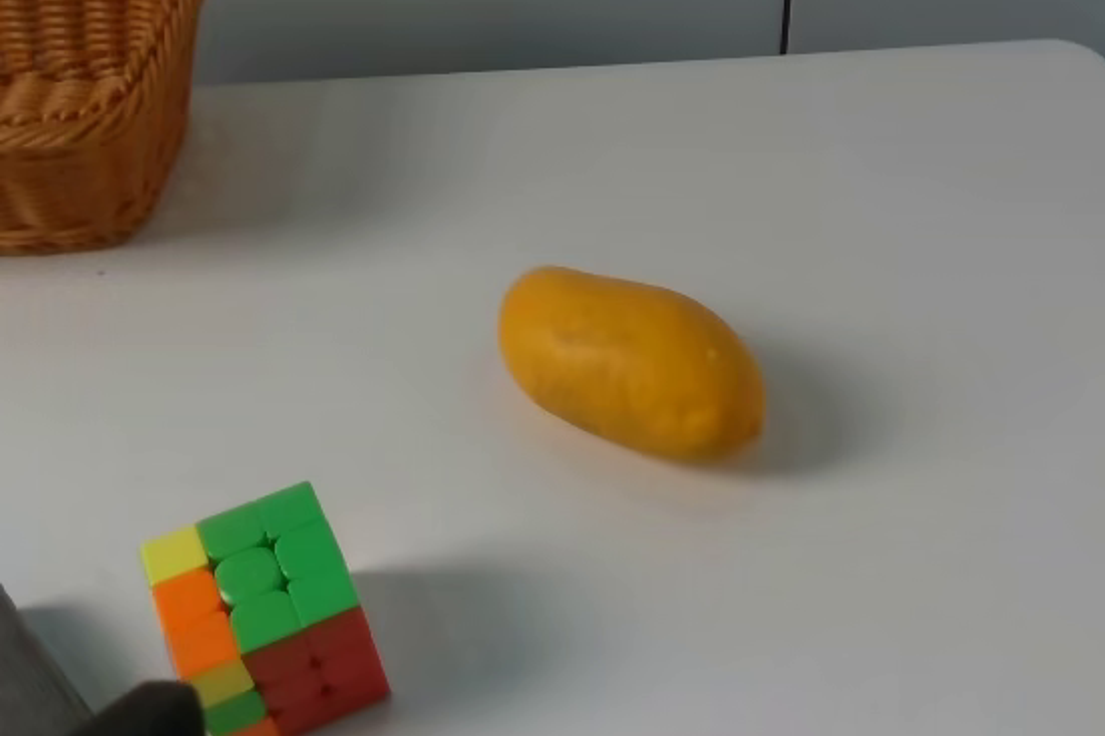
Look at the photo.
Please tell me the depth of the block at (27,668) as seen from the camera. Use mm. About 383 millimetres from the camera.
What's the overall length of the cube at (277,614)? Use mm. Looks like 74 millimetres.
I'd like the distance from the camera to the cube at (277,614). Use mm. I'd say 354 millimetres.
